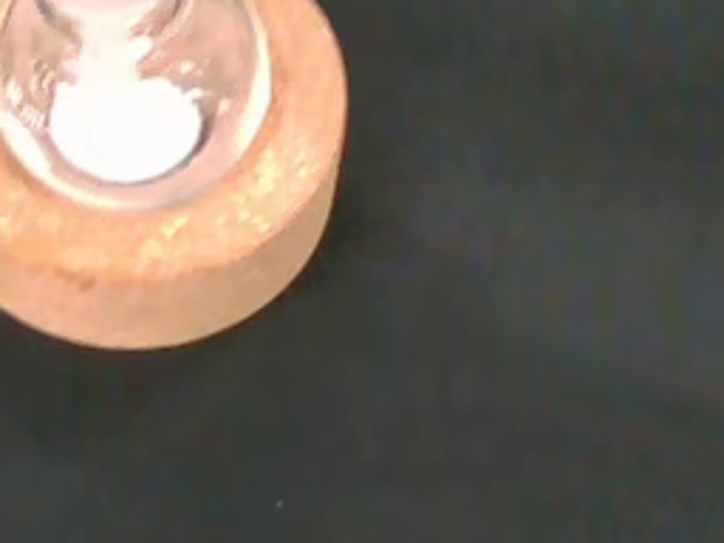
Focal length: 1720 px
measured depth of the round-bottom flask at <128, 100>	11.6 inches.
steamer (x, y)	Not in view.
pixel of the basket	No basket visible.
